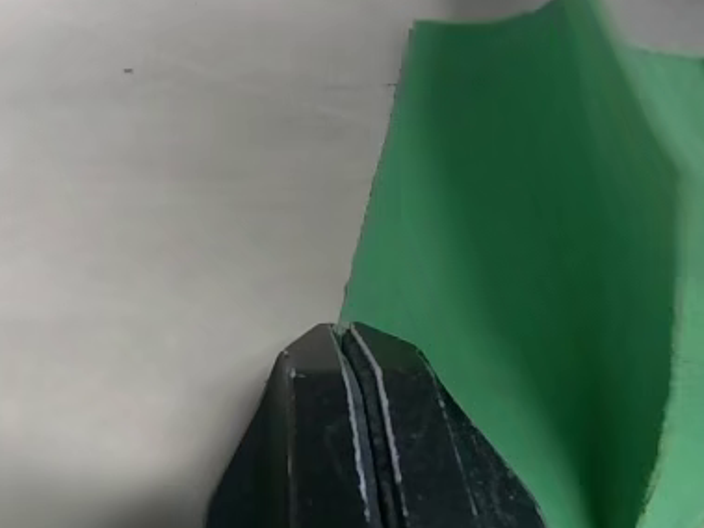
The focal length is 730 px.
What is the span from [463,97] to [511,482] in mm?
82

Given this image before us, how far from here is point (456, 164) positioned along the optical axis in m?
0.12

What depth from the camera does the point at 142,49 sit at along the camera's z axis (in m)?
0.14

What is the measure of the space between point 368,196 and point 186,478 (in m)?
0.05

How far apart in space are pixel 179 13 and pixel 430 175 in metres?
0.07

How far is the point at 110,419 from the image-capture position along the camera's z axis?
92 millimetres

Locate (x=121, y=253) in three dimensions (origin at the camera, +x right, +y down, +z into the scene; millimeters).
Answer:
(-35, -2, 109)

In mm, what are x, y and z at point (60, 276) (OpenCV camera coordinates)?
(-44, 2, 106)

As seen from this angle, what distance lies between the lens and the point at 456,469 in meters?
0.07

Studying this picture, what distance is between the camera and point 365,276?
0.11 meters

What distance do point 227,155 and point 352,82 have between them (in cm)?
2.9

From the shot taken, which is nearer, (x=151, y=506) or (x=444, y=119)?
(x=151, y=506)

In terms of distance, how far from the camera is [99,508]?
8.4cm

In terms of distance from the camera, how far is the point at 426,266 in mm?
111

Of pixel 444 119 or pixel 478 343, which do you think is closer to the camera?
pixel 478 343

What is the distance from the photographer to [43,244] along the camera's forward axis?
0.11m

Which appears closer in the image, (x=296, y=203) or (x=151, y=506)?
(x=151, y=506)

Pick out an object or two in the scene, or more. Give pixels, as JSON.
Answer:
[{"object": "ridge", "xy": [677, 214]}]
